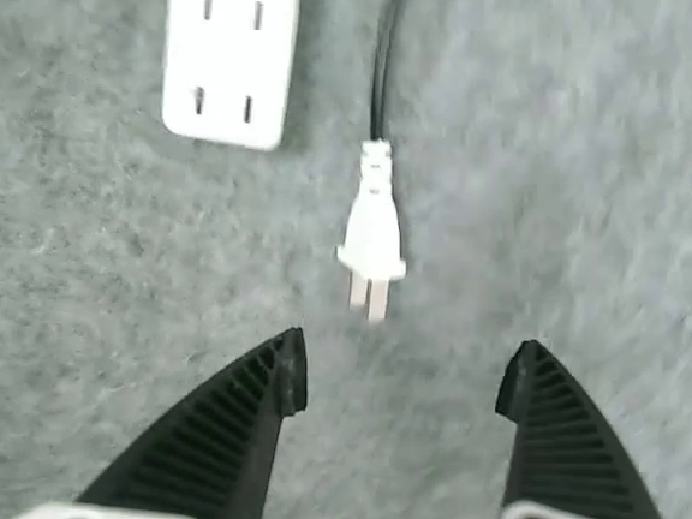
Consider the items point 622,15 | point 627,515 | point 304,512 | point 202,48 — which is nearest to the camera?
point 627,515

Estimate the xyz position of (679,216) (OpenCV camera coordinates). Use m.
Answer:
(0.122, -0.016, 0.197)

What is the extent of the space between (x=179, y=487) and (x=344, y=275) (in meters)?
0.107

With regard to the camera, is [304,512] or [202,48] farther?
[304,512]

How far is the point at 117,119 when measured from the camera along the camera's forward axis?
156 mm

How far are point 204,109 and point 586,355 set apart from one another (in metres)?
0.170

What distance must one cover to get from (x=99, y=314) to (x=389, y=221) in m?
0.099

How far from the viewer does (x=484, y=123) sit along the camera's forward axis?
17.2 centimetres

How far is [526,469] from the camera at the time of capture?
0.290ft

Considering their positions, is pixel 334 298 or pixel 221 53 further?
pixel 334 298

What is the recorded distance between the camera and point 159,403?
0.193m

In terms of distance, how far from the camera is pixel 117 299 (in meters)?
0.177

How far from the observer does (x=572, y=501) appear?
82 mm

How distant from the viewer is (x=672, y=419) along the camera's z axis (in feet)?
0.784

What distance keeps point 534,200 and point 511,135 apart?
0.97 inches

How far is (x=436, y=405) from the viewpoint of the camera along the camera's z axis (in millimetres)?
212

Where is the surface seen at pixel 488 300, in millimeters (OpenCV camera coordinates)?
(52, 15, 197)

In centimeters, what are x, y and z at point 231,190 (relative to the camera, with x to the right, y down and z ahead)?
(-3.6, -2.1, 16.8)

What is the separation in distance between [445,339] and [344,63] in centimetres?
10.3

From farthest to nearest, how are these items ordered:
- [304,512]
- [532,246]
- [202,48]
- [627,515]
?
[304,512] > [532,246] > [202,48] > [627,515]

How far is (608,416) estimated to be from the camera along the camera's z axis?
0.230m

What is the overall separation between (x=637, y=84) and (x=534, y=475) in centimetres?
14.2

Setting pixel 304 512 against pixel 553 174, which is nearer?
pixel 553 174
